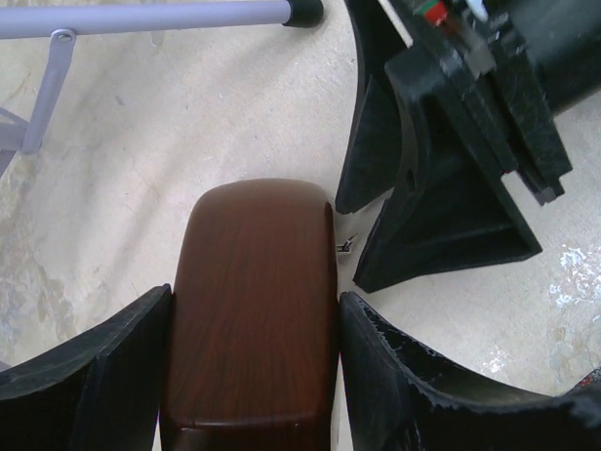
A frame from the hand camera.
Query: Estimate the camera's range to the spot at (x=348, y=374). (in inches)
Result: 4.7 in
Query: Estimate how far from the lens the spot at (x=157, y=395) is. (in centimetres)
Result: 11.6 cm
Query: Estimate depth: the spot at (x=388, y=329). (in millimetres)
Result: 105 mm
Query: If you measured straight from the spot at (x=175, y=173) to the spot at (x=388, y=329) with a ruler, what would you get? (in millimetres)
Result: 256 mm
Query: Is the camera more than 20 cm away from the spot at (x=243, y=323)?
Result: no
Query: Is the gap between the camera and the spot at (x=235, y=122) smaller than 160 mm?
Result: no
